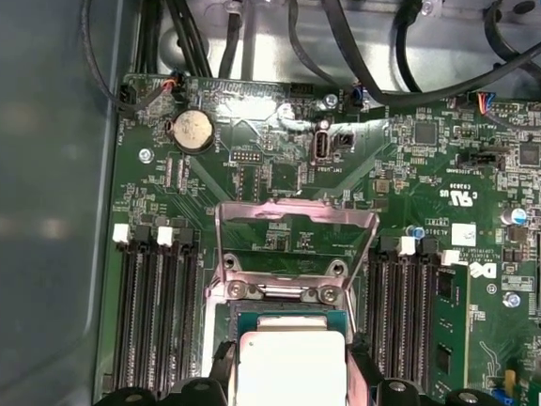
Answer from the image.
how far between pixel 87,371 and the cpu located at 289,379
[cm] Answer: 10.4 cm
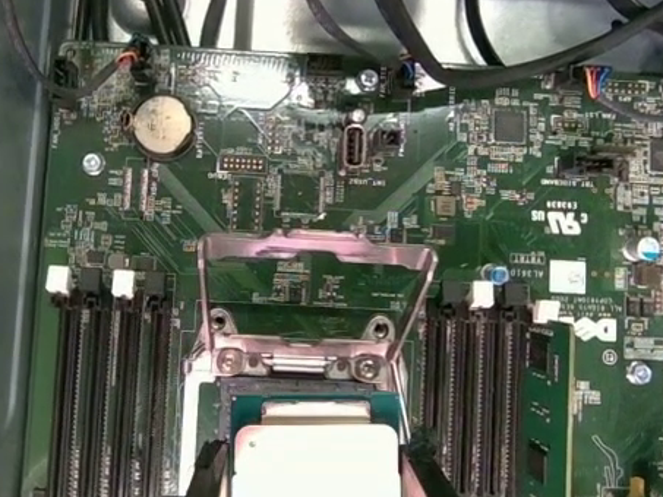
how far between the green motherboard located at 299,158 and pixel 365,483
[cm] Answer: 10.8 cm
